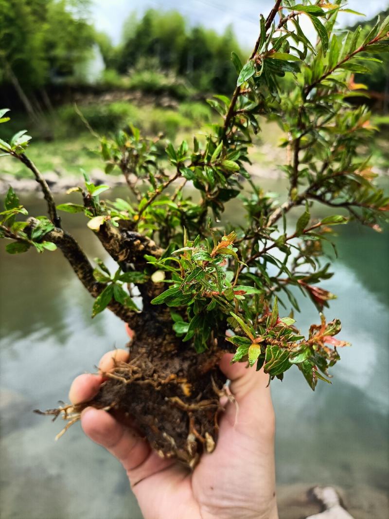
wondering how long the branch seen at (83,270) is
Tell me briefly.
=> In real life, the branch seen at (83,270) is about 0.082 m long.
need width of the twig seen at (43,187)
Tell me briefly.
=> The real-world width of the twig seen at (43,187) is close to 0.003 m.
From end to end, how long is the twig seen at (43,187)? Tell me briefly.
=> At its longest, the twig seen at (43,187) measures roughly 0.039 m.
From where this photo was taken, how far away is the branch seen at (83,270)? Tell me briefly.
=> The branch seen at (83,270) sits 0.208 m from the camera.
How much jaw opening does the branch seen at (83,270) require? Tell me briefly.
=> The branch seen at (83,270) has a width of 0.010 m.
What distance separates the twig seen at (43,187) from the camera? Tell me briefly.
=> From where the picture was taken, the twig seen at (43,187) is about 0.174 m away.
